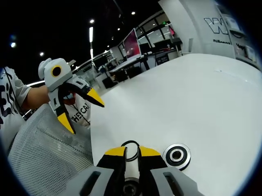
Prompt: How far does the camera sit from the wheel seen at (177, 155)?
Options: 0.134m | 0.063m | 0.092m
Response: 0.092m

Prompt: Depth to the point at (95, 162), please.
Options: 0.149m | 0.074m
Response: 0.149m

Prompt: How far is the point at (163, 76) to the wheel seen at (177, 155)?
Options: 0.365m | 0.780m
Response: 0.365m

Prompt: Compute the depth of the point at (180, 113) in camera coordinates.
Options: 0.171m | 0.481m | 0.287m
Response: 0.171m

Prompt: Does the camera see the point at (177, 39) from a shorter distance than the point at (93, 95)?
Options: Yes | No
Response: No

